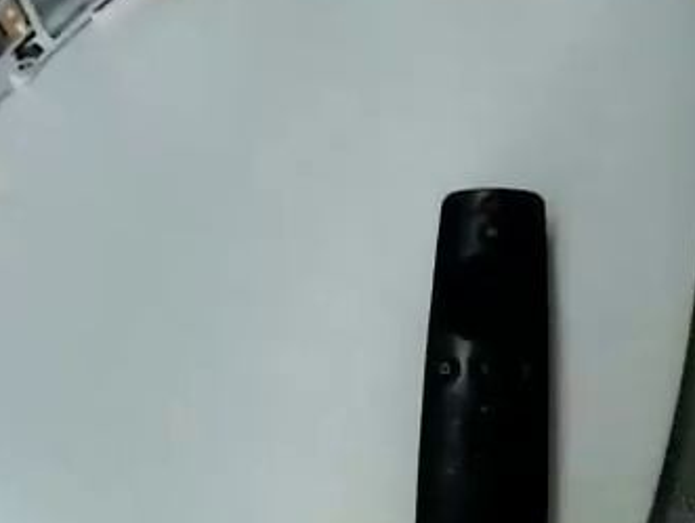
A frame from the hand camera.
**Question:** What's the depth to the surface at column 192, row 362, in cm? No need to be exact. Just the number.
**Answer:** 17

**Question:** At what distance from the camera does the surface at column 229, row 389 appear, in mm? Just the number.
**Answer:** 161

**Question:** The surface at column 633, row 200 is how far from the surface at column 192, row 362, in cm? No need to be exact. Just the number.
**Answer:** 19

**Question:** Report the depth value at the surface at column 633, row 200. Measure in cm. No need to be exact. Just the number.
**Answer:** 15

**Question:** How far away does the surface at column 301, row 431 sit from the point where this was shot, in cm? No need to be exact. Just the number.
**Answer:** 14

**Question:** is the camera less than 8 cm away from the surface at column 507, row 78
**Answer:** no

